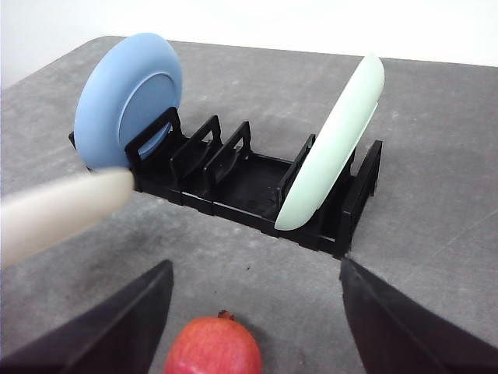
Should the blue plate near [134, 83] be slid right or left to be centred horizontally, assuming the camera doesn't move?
right

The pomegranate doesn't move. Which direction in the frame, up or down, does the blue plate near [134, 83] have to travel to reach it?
down

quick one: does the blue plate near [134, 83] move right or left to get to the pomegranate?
right

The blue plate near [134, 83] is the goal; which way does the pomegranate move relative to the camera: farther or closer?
farther

